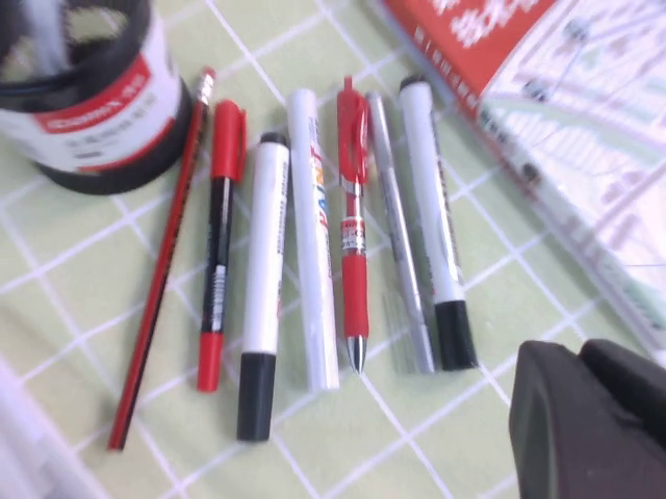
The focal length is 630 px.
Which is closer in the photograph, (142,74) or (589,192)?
(142,74)

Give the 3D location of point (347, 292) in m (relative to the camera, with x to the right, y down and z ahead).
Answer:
(0.009, 0.016, 0.290)

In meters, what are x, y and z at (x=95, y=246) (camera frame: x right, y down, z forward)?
(-0.109, -0.005, 0.300)

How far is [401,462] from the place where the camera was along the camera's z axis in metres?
0.28

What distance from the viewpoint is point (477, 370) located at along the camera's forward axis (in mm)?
288

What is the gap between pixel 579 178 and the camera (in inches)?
11.52

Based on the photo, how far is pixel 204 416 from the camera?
0.28m

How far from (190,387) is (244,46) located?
0.17 metres

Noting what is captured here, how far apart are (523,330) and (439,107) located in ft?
0.39

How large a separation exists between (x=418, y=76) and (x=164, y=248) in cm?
14.9

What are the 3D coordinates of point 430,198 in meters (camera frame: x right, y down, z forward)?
(0.049, -0.028, 0.295)

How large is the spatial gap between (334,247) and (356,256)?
0.02m

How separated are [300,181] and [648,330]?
172 mm

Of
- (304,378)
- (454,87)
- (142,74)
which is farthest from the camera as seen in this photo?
(454,87)

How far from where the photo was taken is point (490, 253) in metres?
0.30

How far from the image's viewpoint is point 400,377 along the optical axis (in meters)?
0.29

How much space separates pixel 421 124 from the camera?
30.3 centimetres

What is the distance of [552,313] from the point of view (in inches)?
11.66

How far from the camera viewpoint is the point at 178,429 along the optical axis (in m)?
0.28

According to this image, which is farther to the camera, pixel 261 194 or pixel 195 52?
pixel 195 52

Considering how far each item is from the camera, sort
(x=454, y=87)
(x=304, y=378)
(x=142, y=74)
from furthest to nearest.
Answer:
(x=454, y=87) → (x=304, y=378) → (x=142, y=74)

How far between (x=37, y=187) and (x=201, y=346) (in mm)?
115

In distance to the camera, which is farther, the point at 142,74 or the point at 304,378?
the point at 304,378
